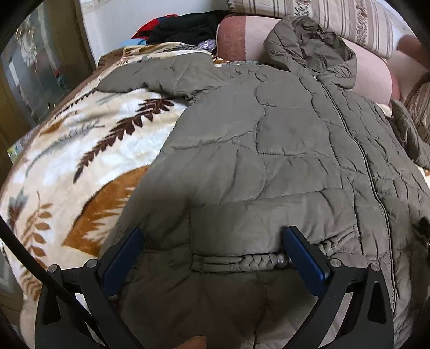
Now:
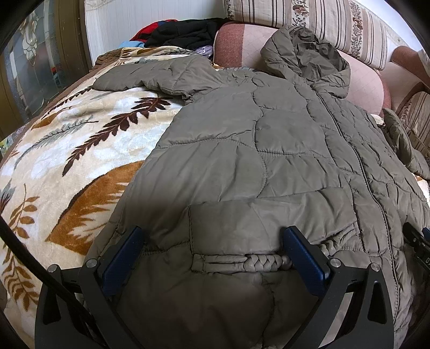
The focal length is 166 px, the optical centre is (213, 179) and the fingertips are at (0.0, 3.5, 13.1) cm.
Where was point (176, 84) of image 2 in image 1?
[178, 84]
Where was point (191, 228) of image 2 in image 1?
[191, 230]
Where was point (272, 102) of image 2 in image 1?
[275, 99]
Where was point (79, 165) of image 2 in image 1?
[89, 172]
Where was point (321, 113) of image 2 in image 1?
[325, 108]
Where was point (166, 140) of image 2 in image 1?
[170, 146]
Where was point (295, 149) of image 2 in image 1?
[296, 149]
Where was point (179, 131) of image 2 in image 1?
[182, 135]
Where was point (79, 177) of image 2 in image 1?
[89, 183]
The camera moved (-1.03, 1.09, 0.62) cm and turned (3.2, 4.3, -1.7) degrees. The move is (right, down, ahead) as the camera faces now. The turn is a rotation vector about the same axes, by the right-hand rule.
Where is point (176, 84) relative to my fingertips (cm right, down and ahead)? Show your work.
In image 1: (178, 84)
Lens distortion: too large to triangulate
Depth by eye ≈ 22.5 cm
Right of the camera ≈ -5.8 cm
Down from the camera ≈ -15.0 cm
From the fingertips = (right, down, depth) − fingertips = (-5.8, -15.0, 22.5) − (0.0, 3.5, 13.1) = (-5.8, -18.5, 9.4) cm
Between the fingers? no
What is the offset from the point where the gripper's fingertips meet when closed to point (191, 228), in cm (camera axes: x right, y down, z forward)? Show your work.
In image 1: (191, 230)
Lens distortion: small
With the camera's turn undone = (191, 230) rotated by (-3.2, -4.3, 1.7) degrees = (176, 240)
Shift in x = 176 − 191 = -15 px
Pixels from centre = 176 − 213 = -37 px
Depth = (focal length × move right − pixels from centre × move ahead) ÷ shift = (166 × (-1.03) − (-37) × 0.62) ÷ (-15) = (-170.98 − (-22.94)) ÷ (-15) = -148.04 ÷ (-15) = 9.9 cm
Right of the camera = (x − centre x) × depth ÷ focal length = (191 − 213) × 9.9 ÷ 166 = -1.3 cm
Down from the camera = (y − centre y) × depth ÷ focal length = (228 − 179) × 9.9 ÷ 166 = 2.9 cm
From the fingertips = (right, down, depth) − fingertips = (-1.3, 2.9, 9.9) − (0.0, 3.5, 13.1) = (-1.3, -0.6, -3.2) cm
Between the fingers? maybe
